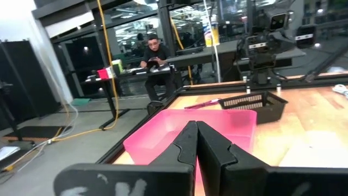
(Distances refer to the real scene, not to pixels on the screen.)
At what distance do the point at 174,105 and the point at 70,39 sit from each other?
4.008 metres

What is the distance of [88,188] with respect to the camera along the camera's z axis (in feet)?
0.121

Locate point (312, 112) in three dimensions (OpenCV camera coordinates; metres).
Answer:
(0.370, 0.034, 0.470)

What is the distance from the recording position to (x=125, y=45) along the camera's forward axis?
3.596 metres

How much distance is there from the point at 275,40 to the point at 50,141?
3164 millimetres

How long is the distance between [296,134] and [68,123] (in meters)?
3.727

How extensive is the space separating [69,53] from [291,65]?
436.5 centimetres

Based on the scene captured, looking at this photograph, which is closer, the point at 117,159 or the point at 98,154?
the point at 117,159

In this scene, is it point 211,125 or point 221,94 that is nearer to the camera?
point 211,125

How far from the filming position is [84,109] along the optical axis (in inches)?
157.91

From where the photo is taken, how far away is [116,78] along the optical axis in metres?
2.338

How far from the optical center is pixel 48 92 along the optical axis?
3.894 metres

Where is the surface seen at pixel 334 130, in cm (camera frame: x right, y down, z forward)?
(34.9, 6.8, 38.3)

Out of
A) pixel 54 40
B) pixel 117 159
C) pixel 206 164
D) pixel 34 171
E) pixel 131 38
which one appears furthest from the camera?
pixel 54 40

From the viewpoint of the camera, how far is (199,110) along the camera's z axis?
1.533ft

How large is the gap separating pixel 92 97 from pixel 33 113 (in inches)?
46.76

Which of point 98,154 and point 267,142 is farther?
point 98,154

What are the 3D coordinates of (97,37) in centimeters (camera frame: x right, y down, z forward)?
(-164.1, -130.2, 368.2)

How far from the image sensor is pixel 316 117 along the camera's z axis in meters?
0.445

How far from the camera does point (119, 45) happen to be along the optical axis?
3.628m

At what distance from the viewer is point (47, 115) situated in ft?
13.079

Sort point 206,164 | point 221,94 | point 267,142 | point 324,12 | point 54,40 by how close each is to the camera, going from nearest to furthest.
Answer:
1. point 206,164
2. point 267,142
3. point 221,94
4. point 324,12
5. point 54,40

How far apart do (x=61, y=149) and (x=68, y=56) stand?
8.171ft
